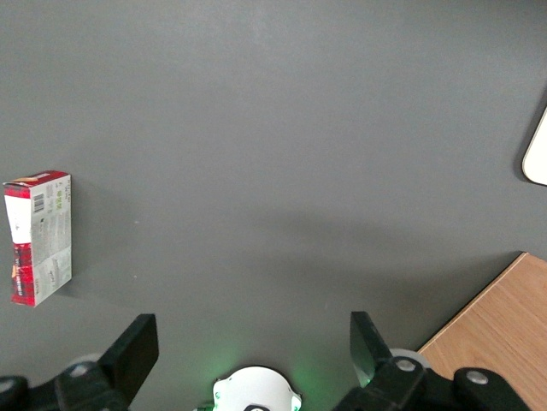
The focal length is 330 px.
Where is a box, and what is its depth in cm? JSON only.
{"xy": [38, 237], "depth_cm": 53.6}
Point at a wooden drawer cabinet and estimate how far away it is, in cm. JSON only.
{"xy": [500, 330], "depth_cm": 53.0}
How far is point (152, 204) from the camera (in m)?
0.60
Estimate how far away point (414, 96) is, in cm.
52.5
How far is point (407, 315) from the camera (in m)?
0.64
